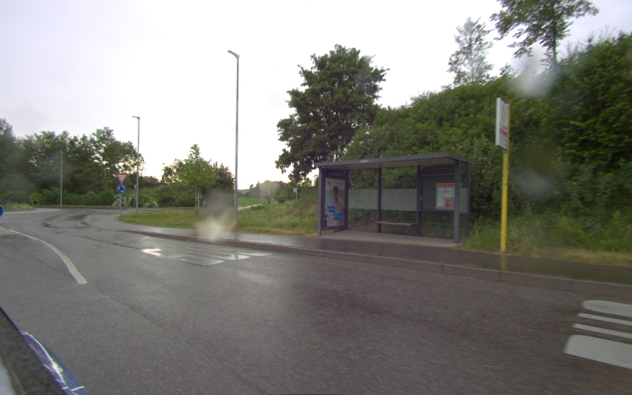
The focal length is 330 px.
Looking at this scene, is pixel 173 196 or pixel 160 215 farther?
pixel 173 196

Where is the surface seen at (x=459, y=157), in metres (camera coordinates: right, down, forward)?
(4.09, -1.03, 9.02)

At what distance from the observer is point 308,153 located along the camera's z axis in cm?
2015

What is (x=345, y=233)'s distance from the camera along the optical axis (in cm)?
1143

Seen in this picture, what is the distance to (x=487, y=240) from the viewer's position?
804 cm

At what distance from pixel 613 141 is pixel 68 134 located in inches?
2566

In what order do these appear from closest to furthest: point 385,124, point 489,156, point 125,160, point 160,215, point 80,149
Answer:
point 489,156 < point 385,124 < point 160,215 < point 80,149 < point 125,160

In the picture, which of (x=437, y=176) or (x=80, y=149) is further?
(x=80, y=149)

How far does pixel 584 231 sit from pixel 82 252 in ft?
42.7

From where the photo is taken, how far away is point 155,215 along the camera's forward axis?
25.8 metres

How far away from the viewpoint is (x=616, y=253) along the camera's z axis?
6315 millimetres

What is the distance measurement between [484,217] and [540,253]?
3151 millimetres

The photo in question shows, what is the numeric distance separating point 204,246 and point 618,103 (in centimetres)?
1232

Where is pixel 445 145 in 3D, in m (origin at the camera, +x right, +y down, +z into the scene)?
(4.30, -1.57, 10.47)

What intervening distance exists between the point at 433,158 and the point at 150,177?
61.8m

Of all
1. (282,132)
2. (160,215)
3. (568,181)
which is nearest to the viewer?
(568,181)

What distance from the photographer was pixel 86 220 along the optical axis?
22.9 meters

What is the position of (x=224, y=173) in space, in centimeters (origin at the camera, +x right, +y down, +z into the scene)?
(-1518, -389, 5745)

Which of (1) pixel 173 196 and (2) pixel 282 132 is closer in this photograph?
(2) pixel 282 132

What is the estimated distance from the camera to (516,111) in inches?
442

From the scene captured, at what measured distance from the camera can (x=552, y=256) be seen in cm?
682

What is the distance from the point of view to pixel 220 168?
191 ft

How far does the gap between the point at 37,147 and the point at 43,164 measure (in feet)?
8.51
